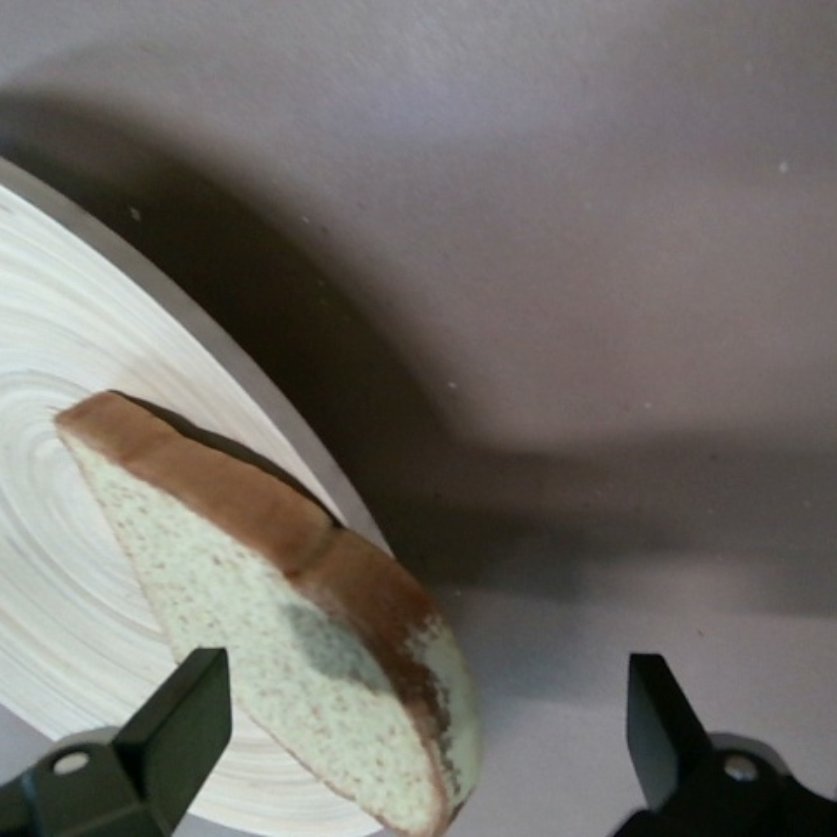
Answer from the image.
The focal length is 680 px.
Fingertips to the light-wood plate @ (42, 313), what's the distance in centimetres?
15
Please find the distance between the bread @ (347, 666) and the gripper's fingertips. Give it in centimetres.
2
